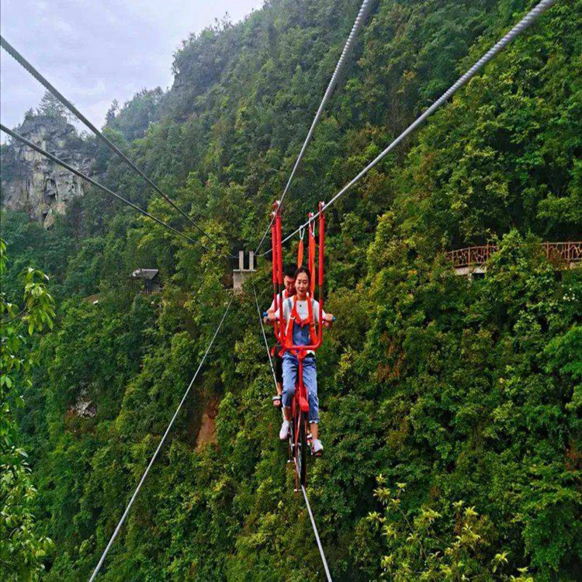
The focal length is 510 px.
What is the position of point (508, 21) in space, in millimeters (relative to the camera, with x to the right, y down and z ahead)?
(4526, -5607, 10516)

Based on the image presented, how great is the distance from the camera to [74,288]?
2422 centimetres

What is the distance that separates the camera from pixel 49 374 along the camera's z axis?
765 inches

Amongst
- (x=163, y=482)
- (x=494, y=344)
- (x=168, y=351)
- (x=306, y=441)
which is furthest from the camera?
(x=168, y=351)

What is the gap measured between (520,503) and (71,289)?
73.6 feet

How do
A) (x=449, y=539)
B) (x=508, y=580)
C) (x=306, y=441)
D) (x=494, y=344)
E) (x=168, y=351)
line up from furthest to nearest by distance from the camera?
(x=168, y=351) → (x=494, y=344) → (x=449, y=539) → (x=508, y=580) → (x=306, y=441)

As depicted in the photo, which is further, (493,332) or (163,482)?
(163,482)

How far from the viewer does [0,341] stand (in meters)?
2.34

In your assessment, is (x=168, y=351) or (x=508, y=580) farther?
(x=168, y=351)

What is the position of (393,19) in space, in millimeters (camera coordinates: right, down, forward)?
(3018, -7961, 14844)

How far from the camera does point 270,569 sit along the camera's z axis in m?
8.54

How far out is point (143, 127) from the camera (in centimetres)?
4744

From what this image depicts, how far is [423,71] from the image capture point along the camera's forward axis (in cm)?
1327

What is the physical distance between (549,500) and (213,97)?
86.4ft

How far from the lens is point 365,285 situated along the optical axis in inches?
398

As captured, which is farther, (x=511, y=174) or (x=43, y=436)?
(x=43, y=436)

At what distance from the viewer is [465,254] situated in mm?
9070

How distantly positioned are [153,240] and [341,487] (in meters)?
13.6

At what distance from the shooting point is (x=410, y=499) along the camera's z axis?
7336mm

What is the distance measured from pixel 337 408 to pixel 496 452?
2.60m

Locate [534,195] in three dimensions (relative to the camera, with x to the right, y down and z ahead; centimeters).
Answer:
(401, -158, 834)

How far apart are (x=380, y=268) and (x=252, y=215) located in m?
7.00

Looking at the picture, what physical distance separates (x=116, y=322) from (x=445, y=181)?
43.5 ft
